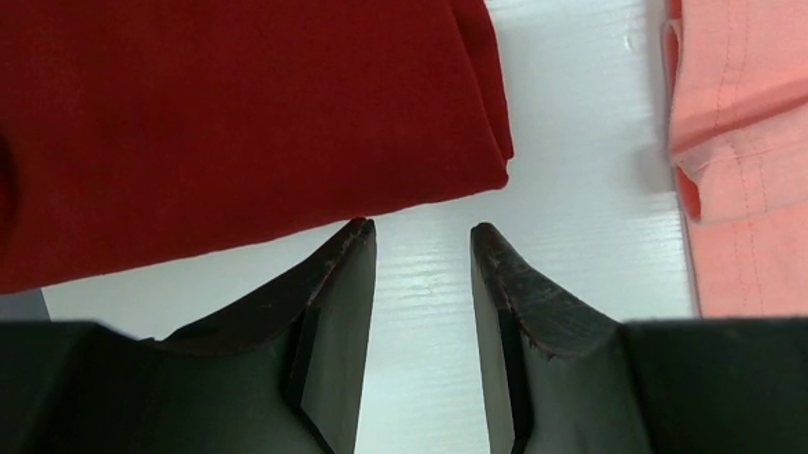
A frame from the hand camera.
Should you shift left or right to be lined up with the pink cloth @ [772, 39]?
Right.
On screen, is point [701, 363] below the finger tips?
Yes.
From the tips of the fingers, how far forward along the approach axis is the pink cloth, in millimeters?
75 mm.
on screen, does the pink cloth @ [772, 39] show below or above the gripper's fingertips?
Above.
